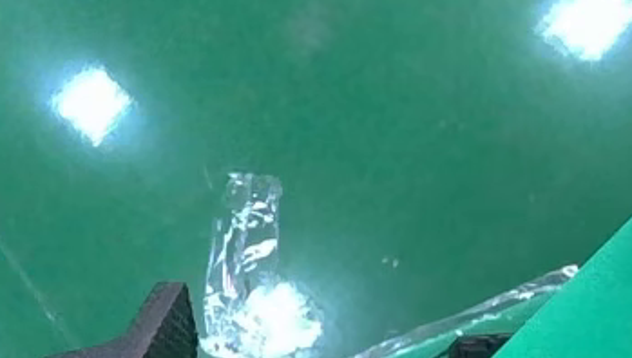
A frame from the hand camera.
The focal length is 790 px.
Relative to the camera, the spot at column 622, row 35 sits at a depth of 12.5 inches.
In the real scene, the spot at column 118, row 266 and the spot at column 323, row 122 are separated by 5.2 inches, point to point.
The picture puts the spot at column 312, row 286 at a depth of 13.8 inches.
The camera is separated from the spot at column 49, row 60 by 19.1 inches.
The spot at column 49, row 310 sits 16.8 inches from the camera.
